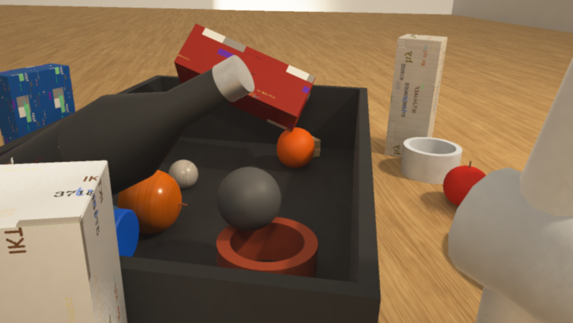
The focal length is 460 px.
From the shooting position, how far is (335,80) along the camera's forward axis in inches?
58.35

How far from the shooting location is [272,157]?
0.812m

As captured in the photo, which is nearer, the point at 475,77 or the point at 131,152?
the point at 131,152

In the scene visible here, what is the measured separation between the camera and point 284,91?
68.5 centimetres

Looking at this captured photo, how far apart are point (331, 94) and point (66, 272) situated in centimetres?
67.6

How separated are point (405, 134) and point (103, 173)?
658 mm

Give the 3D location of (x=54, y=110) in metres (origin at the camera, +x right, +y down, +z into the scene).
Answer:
(-0.332, -0.073, 0.654)

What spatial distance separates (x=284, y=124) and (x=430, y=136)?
0.300 m

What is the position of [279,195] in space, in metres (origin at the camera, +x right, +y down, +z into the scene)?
(-0.007, 0.035, 0.466)

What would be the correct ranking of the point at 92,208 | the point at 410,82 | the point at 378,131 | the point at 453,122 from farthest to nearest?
the point at 453,122, the point at 378,131, the point at 410,82, the point at 92,208

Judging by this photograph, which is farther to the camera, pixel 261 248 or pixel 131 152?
pixel 261 248

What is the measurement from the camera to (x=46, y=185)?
22.4 centimetres

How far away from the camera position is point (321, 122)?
2.790 ft

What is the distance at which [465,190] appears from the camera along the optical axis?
0.630m

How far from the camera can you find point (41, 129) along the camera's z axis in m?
0.553

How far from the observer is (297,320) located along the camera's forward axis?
291mm

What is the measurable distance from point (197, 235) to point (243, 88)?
282 millimetres
